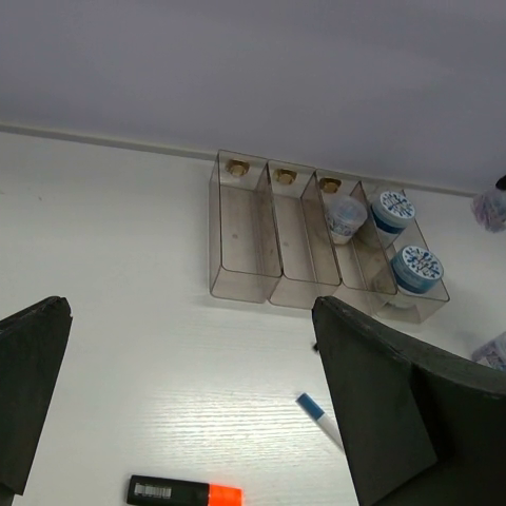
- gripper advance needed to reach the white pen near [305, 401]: 8.6 cm
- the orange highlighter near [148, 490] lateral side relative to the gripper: left
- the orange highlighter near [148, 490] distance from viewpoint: 36.6 cm
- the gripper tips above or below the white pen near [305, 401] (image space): above
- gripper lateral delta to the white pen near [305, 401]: 11.8 cm to the right
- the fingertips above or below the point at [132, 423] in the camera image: above
